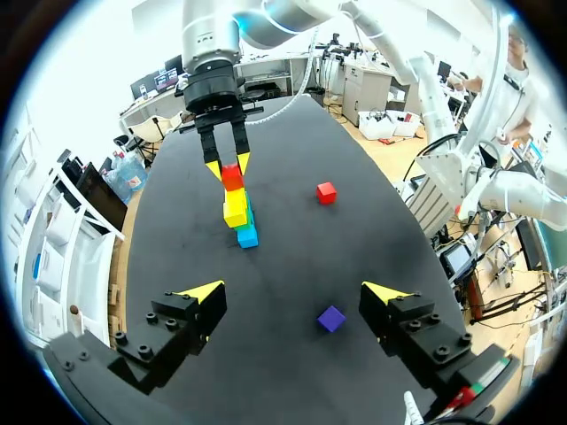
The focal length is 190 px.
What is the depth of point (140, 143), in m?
1.512
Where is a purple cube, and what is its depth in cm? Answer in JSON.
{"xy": [331, 319], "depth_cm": 23.4}
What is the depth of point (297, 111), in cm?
64.1
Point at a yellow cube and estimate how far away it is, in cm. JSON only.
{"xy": [235, 205], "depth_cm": 28.0}
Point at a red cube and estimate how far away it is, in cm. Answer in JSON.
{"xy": [231, 174], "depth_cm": 27.8}
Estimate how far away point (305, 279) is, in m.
0.300
